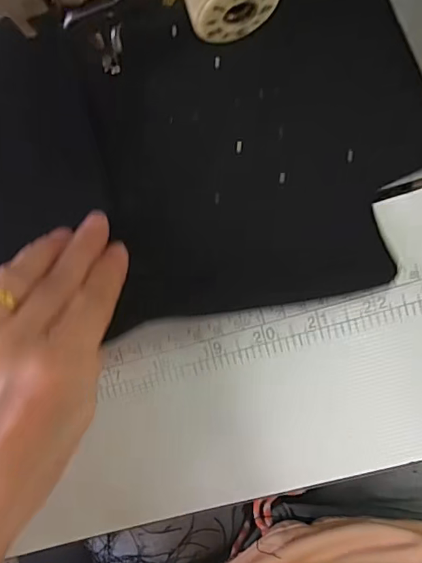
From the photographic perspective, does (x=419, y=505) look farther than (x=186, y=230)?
Yes

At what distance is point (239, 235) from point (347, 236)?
48 millimetres

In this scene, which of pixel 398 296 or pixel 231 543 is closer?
pixel 398 296

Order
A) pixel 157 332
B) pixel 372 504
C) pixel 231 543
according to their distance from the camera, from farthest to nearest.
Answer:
pixel 372 504 > pixel 231 543 > pixel 157 332

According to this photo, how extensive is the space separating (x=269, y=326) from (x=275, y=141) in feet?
0.272

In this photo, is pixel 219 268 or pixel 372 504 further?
pixel 372 504

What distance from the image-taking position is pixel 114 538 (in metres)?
0.350

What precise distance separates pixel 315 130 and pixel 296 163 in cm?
1.5

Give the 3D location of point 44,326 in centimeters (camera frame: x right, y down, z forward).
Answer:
(-6.2, 1.7, 18.0)

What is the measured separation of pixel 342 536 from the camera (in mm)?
304

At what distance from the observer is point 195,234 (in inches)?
9.59

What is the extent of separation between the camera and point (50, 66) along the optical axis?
25.1 cm

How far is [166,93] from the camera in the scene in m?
0.250

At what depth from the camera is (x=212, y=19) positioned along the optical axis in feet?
0.404

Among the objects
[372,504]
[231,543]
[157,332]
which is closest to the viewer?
[157,332]

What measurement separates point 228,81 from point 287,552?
0.906 feet

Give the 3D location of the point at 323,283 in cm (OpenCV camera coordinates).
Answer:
(5.0, 0.3, 24.1)

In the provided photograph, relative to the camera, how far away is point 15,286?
0.639ft

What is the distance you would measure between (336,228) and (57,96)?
0.471ft

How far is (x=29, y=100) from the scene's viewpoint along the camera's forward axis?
253 mm

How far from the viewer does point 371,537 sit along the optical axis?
29.4 centimetres

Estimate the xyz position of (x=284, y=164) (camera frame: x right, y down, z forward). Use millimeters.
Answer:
(32, -50, 248)

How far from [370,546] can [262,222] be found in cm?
20.8
